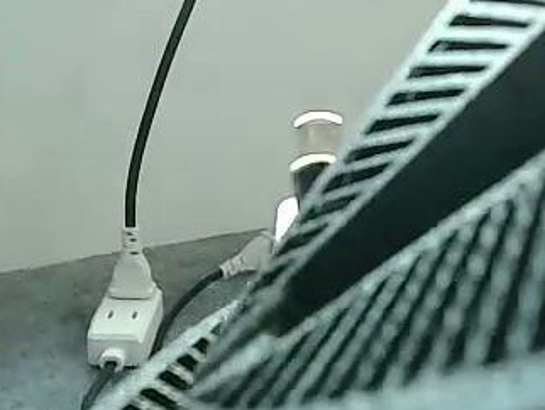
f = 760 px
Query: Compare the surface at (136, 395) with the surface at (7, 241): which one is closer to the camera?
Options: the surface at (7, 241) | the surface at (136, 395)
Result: the surface at (136, 395)
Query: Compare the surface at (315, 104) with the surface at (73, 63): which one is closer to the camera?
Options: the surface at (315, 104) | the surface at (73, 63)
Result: the surface at (73, 63)
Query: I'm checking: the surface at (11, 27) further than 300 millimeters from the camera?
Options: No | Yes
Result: Yes
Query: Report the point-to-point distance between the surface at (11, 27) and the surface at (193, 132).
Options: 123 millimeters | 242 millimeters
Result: 123 millimeters
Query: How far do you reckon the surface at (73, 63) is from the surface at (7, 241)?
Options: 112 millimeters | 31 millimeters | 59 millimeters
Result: 112 millimeters
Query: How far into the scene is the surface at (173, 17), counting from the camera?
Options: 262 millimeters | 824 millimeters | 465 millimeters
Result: 465 millimeters
